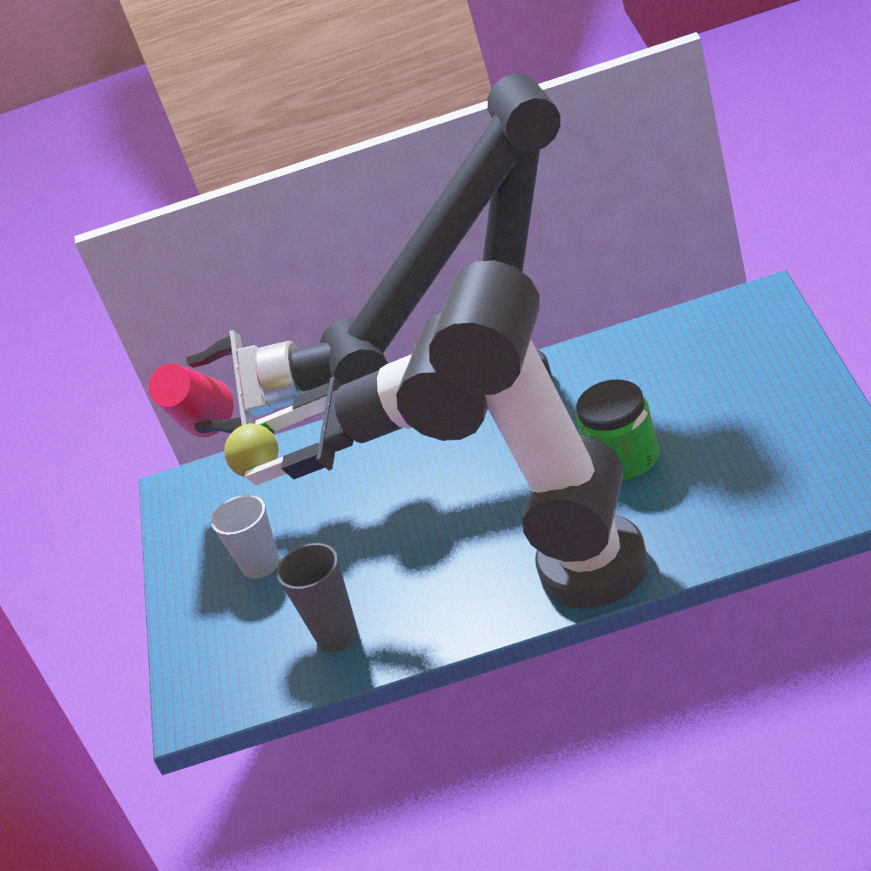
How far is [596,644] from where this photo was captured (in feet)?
9.743

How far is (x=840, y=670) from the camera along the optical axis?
278.9cm

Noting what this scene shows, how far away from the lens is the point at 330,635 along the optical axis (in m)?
1.965

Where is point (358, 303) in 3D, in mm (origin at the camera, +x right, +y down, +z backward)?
(-114, -195, -2603)

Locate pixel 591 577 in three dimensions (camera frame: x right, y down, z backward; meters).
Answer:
(0.170, 0.155, -1.917)

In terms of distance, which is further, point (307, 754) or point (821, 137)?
point (821, 137)

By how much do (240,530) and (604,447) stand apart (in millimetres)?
446

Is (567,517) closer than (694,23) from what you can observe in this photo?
Yes

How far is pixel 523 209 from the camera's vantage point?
82.22 inches

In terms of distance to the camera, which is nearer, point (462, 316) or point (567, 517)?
point (462, 316)

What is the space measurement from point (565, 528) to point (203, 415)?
50.5 centimetres

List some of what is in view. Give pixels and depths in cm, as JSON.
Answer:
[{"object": "cup", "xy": [190, 396], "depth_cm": 208.0}]

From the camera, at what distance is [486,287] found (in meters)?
1.746

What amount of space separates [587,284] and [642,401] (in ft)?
2.114

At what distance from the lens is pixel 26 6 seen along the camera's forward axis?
5038 millimetres

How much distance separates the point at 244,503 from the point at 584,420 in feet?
1.373

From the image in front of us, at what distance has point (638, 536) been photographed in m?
1.946

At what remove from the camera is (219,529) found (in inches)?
82.54
